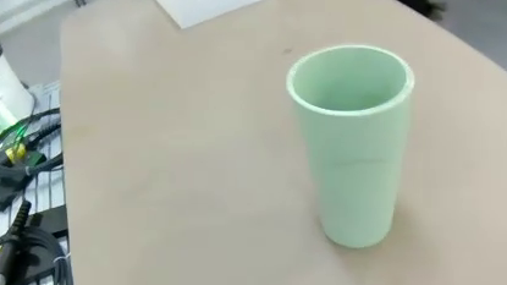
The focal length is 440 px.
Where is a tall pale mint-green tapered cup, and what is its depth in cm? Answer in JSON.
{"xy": [356, 152], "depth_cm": 28.9}
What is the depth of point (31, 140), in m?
0.872
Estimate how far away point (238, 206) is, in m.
0.450
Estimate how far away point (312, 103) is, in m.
0.330
